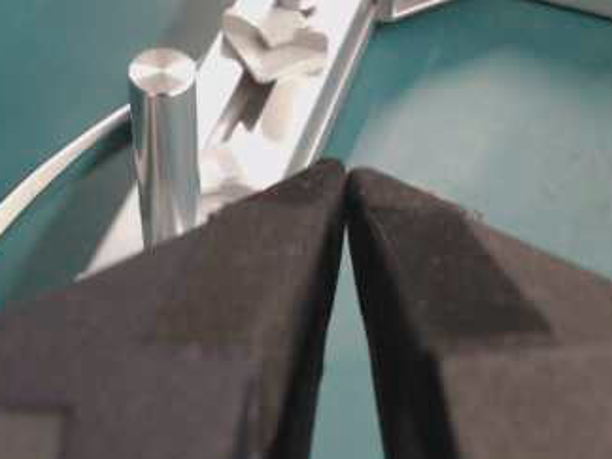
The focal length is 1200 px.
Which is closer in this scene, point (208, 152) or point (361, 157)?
point (208, 152)

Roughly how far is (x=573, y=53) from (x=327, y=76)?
89mm

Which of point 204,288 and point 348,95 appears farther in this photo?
point 348,95

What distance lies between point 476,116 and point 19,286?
0.208m

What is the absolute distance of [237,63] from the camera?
0.282 m

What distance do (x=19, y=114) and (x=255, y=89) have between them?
7.0 centimetres

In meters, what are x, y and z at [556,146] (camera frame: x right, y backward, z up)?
(0.066, -0.316, 0.022)

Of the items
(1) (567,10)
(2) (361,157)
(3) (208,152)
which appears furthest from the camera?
(1) (567,10)

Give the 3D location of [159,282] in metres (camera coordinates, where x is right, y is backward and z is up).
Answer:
(-0.010, -0.081, -0.004)

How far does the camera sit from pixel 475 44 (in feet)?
1.113

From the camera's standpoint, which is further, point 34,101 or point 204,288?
point 34,101

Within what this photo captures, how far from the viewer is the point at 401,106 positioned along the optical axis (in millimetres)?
322

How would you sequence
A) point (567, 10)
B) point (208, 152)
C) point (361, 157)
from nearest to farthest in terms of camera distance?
1. point (208, 152)
2. point (361, 157)
3. point (567, 10)

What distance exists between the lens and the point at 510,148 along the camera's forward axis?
0.315 m

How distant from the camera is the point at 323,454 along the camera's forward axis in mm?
256

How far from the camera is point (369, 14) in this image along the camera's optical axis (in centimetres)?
32.4

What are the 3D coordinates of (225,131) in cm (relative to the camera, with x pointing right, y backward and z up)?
(-1.8, -27.4, 2.2)

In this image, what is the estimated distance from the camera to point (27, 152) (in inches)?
12.01

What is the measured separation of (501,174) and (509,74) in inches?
1.47

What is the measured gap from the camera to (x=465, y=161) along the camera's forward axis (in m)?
0.311

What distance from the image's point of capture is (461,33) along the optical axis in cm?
34.2

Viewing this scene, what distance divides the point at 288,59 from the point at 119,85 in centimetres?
6.2
